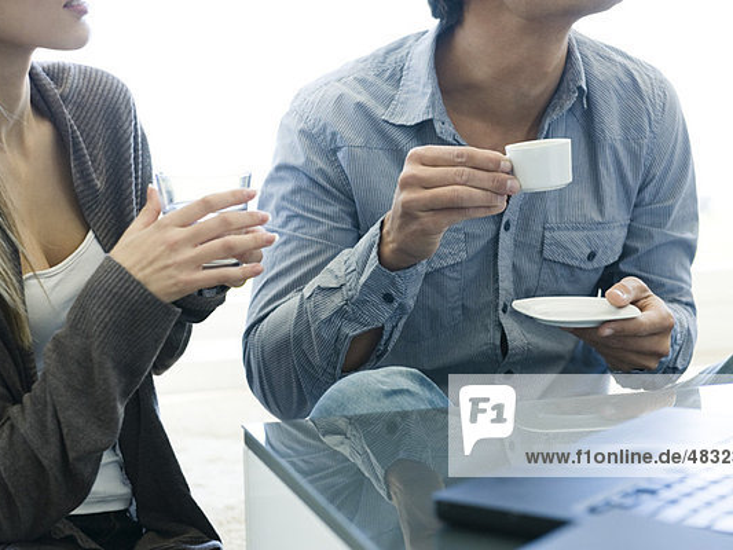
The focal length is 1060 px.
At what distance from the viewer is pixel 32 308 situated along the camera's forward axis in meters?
1.21

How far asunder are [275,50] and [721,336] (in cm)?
197

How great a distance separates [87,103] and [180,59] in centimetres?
205

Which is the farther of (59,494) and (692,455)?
(59,494)

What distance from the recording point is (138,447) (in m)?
1.25

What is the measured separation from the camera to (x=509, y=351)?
5.09 feet

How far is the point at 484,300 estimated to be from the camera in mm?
1567

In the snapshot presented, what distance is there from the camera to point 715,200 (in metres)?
4.10

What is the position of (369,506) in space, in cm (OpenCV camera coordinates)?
(0, 15, 70)

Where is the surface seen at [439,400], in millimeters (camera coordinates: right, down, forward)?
(76, 132, 1111)

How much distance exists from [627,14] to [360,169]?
2.60 metres

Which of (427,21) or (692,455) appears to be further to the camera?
(427,21)

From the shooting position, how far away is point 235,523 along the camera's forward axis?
2226 mm

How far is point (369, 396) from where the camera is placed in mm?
1042

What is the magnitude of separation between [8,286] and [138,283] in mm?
186

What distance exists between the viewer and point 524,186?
4.03 feet

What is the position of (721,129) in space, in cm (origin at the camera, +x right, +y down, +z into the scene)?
(136, -56, 408)

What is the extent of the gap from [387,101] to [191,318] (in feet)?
1.74

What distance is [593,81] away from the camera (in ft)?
5.38

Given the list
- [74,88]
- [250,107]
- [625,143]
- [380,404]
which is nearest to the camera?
[380,404]

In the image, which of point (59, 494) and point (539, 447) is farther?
point (59, 494)

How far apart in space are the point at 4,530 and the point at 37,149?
0.48 meters

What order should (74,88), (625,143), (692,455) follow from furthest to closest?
(625,143) > (74,88) > (692,455)
